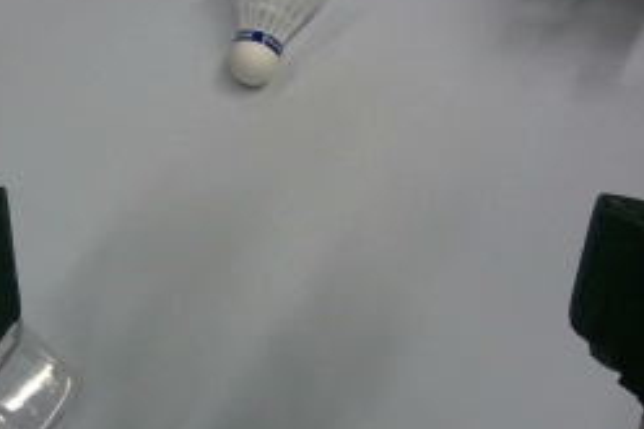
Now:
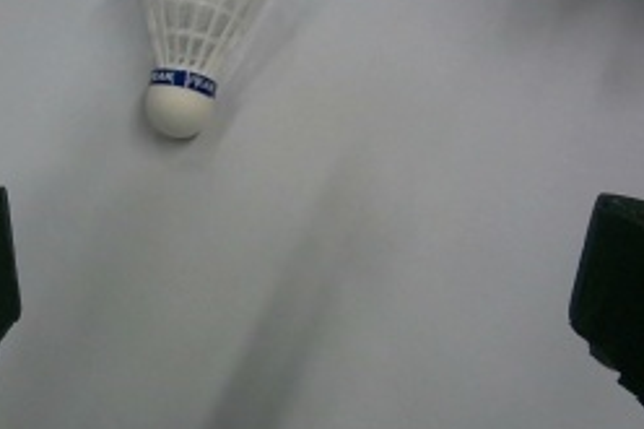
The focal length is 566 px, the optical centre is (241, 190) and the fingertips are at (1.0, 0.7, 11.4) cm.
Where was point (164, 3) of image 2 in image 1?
out of view
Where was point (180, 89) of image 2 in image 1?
[258, 45]
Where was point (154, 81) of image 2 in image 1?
[238, 39]
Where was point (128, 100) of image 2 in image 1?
[214, 61]
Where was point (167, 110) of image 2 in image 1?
[246, 61]
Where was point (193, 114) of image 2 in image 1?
[264, 66]
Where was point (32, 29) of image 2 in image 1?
[147, 11]
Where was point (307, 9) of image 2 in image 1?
[354, 14]
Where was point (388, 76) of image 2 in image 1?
[412, 65]
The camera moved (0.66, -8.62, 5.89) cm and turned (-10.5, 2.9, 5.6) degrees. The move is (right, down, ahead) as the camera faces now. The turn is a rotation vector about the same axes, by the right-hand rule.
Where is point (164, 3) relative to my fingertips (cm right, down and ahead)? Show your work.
In image 1: out of view, so can't triangulate
Estimated depth ~ 20.6 cm
Right of the camera = (x - centre x) * depth / focal length = (164 - 241) * 20.6 / 566 = -2.8 cm
Down from the camera = (y - centre y) * depth / focal length = (3 - 190) * 20.6 / 566 = -6.8 cm
From the fingertips = (right, down, depth) - fingertips = (-2.8, -6.8, 20.6) - (1.0, 0.7, 11.4) = (-3.8, -7.5, 9.2) cm
Would closing now pinch that exact spot? no
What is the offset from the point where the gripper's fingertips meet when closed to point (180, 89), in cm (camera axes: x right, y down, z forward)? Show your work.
In image 1: (258, 45)
Lens distortion: small
Without the rotation = (258, 45) rotated by (10.5, -2.9, -5.6) degrees = (209, -72)
Shift in y = -72 - 89 = -161 px
Pixels from centre = -72 - 190 = -262 px
Depth = (focal length * move down - pixels from centre * move ahead) / shift = (566 * (-8.62) - (-262) * 5.89) / (-161) = (-4878.92 - (-1543.18)) / (-161) = -3335.74 / (-161) = 20.7 cm
Right of the camera = (x - centre x) * depth / focal length = (180 - 241) * 20.7 / 566 = -2.2 cm
Down from the camera = (y - centre y) * depth / focal length = (89 - 190) * 20.7 / 566 = -3.7 cm
From the fingertips = (right, down, depth) - fingertips = (-2.2, -3.7, 20.7) - (1.0, 0.7, 11.4) = (-3.2, -4.4, 9.3) cm
Would closing now pinch that exact spot? no
